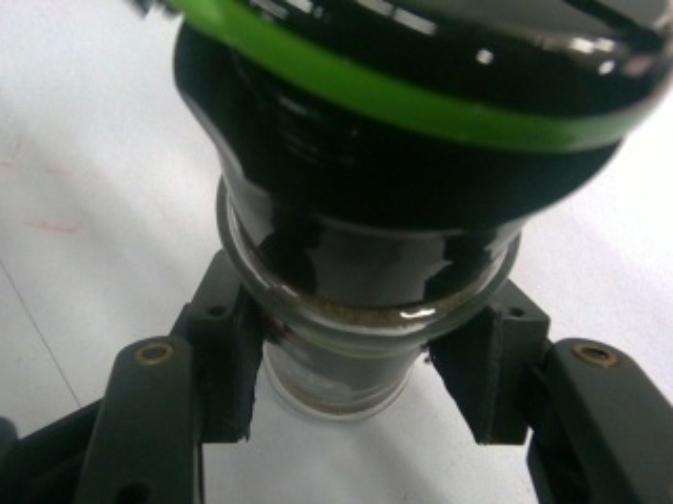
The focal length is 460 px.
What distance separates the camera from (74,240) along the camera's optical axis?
144 mm

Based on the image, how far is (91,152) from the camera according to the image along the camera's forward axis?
0.530 feet

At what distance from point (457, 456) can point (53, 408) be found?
110mm

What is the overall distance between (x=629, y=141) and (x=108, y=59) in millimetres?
209

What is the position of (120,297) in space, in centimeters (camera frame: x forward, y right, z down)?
(13.6, -6.7, 1.4)

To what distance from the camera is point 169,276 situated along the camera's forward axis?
0.141 metres

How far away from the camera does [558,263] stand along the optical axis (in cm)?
15.1

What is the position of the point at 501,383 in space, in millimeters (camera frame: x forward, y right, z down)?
(73, 26, 21)

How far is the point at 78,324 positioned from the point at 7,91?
11.1 centimetres

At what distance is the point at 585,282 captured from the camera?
0.148 m

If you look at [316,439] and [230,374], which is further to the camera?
[316,439]

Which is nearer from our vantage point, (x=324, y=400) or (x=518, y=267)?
(x=324, y=400)

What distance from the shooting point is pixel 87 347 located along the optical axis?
12.8 cm

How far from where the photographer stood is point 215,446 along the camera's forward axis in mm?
119

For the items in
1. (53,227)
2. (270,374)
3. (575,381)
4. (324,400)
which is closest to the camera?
(575,381)

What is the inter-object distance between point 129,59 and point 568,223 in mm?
181

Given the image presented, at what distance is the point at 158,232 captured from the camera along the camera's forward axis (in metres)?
0.148

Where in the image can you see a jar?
(364, 261)
